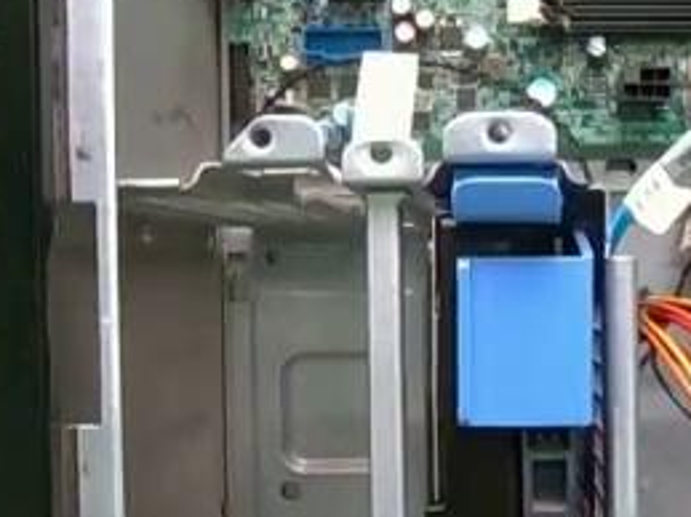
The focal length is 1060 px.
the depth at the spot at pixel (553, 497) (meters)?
about 0.164 m
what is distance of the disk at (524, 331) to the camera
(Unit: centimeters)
about 16.0 cm
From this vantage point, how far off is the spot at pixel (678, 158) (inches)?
about 9.6 in
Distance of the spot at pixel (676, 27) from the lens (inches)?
about 11.3 in
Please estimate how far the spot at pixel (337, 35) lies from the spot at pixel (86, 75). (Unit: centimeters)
about 15.2 cm
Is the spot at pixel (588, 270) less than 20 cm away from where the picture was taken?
yes
